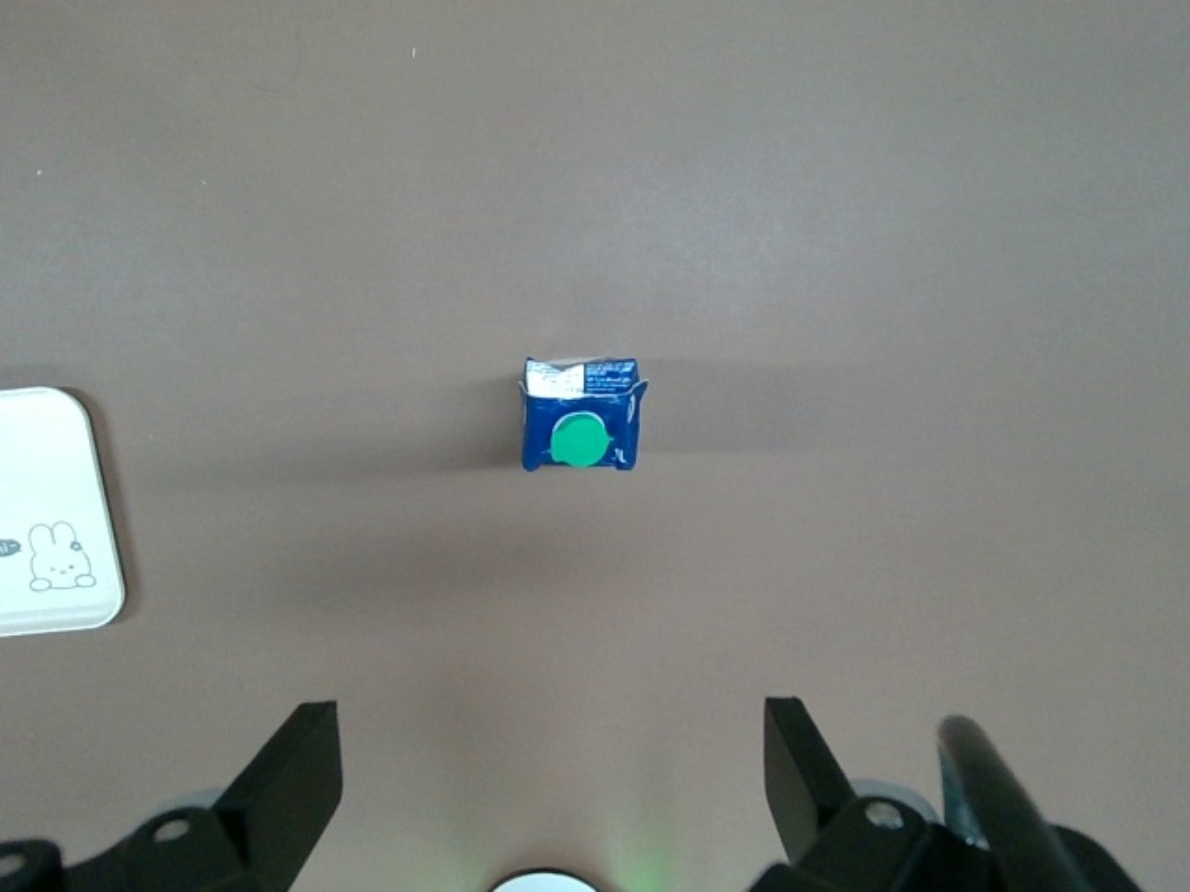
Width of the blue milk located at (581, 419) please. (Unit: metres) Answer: 0.069 metres
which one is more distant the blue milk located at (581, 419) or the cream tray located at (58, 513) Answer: the cream tray
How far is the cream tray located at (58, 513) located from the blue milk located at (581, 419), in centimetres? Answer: 52.4 centimetres
